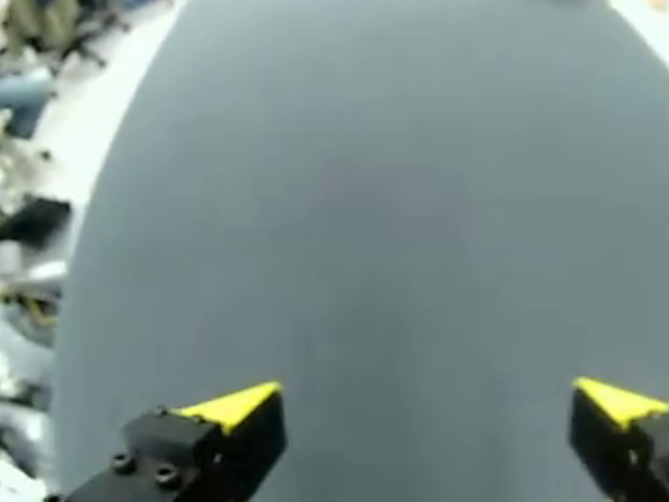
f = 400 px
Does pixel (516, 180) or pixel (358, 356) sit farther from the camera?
pixel (516, 180)
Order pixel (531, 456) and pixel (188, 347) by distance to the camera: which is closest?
pixel (531, 456)
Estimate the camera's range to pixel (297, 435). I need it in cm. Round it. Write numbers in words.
twenty-three centimetres
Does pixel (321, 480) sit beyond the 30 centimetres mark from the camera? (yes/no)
no
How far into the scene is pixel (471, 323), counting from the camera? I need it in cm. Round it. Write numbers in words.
twenty-four centimetres
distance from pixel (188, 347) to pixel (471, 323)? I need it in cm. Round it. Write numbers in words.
nineteen centimetres
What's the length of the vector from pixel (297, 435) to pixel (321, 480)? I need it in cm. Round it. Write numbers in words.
three centimetres
